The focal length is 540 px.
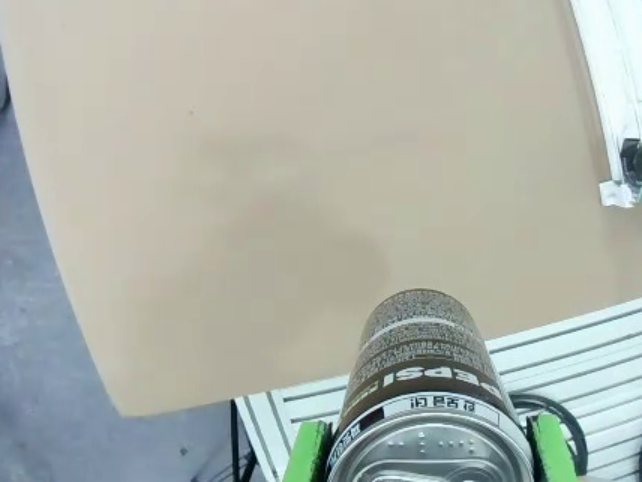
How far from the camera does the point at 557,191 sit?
41.6cm

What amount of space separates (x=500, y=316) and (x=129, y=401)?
36.0 centimetres

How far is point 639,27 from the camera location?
0.372 metres

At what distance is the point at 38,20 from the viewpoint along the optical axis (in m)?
0.433

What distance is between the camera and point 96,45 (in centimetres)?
43.3

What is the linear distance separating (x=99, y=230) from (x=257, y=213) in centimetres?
14.9

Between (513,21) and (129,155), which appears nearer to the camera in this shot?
(513,21)

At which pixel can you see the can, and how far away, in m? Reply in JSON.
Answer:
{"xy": [425, 461], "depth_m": 0.111}

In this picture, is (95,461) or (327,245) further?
(95,461)

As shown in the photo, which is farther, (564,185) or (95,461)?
(95,461)

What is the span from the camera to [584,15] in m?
0.378

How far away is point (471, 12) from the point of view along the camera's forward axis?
39.6 centimetres

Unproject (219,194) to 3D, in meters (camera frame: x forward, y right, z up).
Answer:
(0.447, -0.084, 0.039)

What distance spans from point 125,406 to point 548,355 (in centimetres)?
47.6

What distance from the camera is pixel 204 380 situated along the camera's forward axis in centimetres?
48.4

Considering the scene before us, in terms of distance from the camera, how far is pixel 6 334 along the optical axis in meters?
1.507

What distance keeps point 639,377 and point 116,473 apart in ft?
5.134

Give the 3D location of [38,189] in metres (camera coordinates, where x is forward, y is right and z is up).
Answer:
(0.465, -0.266, 0.051)
